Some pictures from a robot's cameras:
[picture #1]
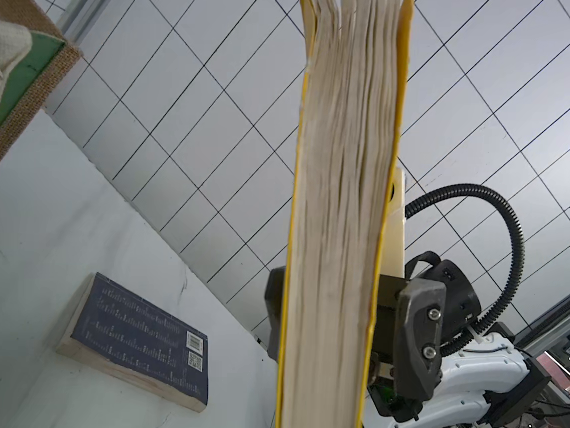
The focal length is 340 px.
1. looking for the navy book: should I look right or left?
Left
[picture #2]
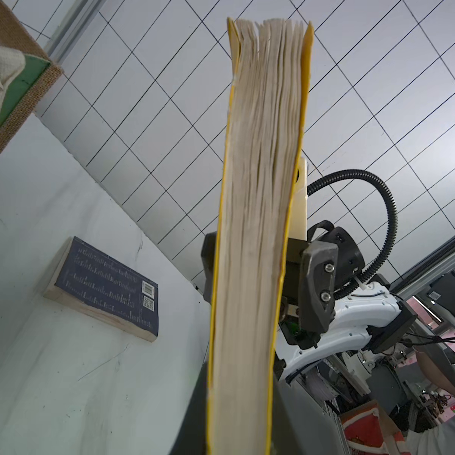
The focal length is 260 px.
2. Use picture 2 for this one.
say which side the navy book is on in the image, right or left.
Left
